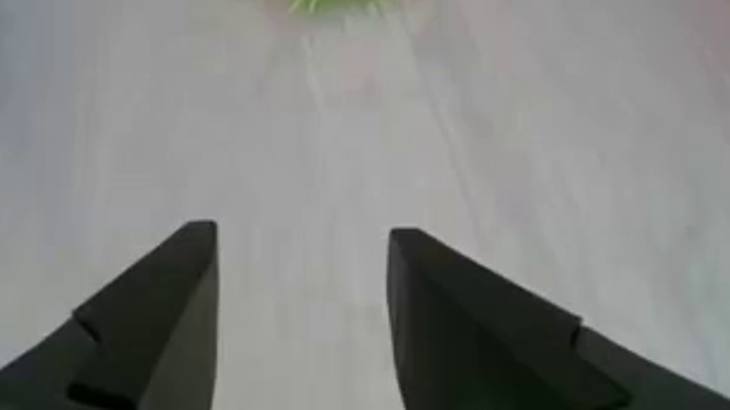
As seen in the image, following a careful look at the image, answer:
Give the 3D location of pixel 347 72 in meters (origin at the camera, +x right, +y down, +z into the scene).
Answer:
(-0.007, -0.049, 0.282)

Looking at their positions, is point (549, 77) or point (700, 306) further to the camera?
point (549, 77)

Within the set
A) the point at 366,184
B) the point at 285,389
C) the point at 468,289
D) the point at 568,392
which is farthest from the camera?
the point at 366,184

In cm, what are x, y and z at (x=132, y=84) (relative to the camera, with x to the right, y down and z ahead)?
(-8.8, -4.6, 28.2)

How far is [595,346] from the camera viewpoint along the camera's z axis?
0.247ft

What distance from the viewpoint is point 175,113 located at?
0.272 m

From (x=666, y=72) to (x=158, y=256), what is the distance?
0.758 ft

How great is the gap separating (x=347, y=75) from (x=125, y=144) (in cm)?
8.4

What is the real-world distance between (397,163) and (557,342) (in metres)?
0.181

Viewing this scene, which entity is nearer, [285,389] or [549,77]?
[285,389]

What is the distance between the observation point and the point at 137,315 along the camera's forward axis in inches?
2.92

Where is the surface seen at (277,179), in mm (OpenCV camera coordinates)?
(-29, -8, 250)

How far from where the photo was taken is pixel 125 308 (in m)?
0.075

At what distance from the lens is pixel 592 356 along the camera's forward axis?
0.073 meters

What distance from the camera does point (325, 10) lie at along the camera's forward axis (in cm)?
30.9

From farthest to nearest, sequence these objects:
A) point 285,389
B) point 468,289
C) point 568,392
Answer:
point 285,389, point 468,289, point 568,392

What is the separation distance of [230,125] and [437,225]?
0.081 m

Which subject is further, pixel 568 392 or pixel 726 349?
pixel 726 349

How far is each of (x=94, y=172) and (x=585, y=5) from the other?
19.4 cm

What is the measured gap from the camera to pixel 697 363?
0.681 feet

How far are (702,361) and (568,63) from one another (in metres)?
0.116

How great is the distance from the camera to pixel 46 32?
305 millimetres

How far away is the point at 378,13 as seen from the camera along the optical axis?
1.003 feet
